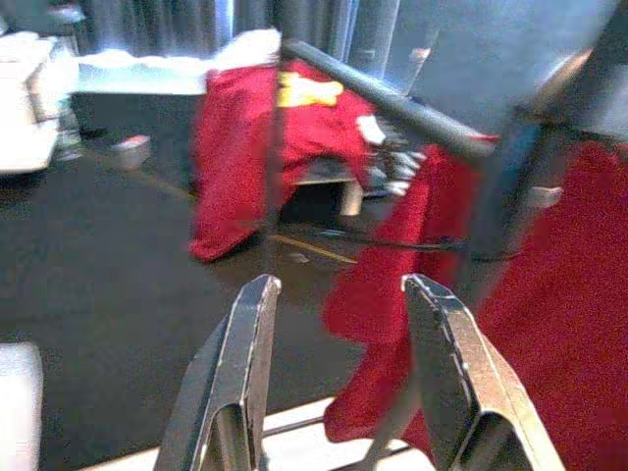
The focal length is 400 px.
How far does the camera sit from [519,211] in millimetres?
194

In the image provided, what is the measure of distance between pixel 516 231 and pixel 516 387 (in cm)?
14.8

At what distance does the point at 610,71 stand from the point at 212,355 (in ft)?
0.582

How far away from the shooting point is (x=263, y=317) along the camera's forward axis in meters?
0.090

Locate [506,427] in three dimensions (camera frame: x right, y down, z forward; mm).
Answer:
(32, 33, 65)

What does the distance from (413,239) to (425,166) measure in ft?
0.256

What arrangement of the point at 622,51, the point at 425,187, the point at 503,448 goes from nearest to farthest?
1. the point at 503,448
2. the point at 622,51
3. the point at 425,187

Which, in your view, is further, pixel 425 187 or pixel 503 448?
pixel 425 187

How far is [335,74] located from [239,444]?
0.370 meters

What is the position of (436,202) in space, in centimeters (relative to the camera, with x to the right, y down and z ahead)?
(12.7, -2.9, 41.0)

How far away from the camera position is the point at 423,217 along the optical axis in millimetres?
419

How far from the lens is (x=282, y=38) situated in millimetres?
492

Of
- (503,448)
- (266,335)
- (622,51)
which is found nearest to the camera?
(503,448)

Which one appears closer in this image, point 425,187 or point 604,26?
point 604,26

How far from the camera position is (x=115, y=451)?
32.32 inches

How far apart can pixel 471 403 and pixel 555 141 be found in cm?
14.8

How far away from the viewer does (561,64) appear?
0.553 feet

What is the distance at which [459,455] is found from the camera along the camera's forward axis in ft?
0.241

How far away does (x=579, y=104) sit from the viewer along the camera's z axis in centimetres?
16.1

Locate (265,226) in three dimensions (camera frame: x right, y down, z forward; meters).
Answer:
(-0.073, -0.006, 0.586)

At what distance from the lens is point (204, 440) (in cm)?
6.4

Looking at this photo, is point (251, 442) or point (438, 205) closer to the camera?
point (251, 442)

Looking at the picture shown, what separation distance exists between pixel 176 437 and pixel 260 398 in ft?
0.060
